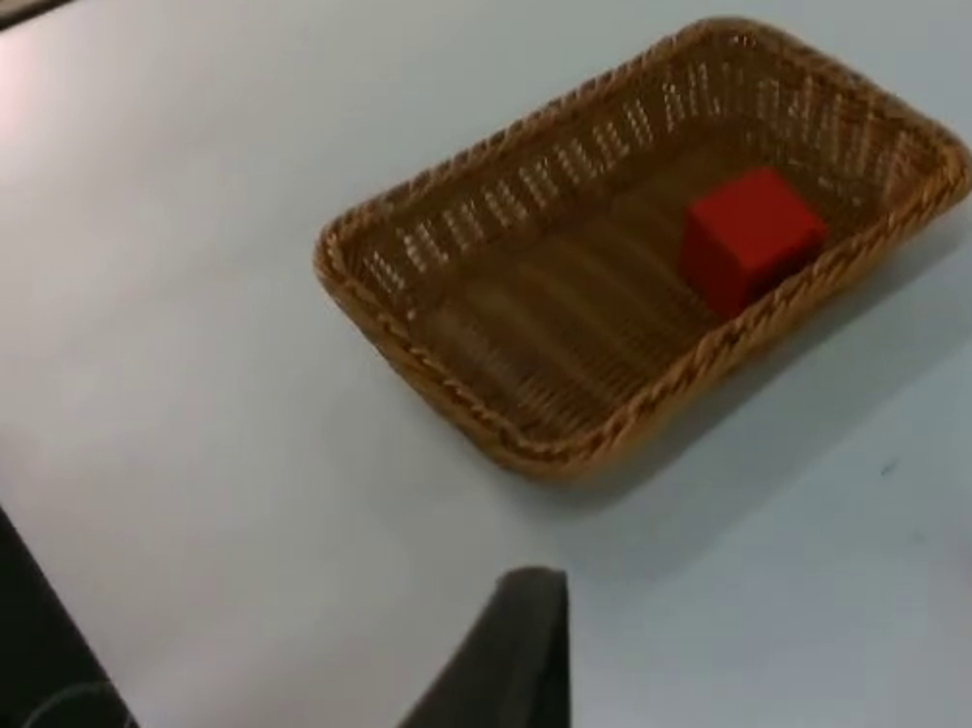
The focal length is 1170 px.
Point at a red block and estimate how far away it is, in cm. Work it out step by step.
Location: (748, 234)
Edge pixels: (687, 279), (798, 198)
Size in the image = sqrt((798 - 687)^2 + (279 - 198)^2) = 137 px
Real size: about 6.9 cm
Depth = focal length * real size / size in the image = 1170 * 6.9 / 137 = 58.9 cm
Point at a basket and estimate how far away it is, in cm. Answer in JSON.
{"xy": [513, 282], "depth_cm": 61.8}
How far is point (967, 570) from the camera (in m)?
0.504
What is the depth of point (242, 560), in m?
0.522
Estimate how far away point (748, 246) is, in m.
0.551
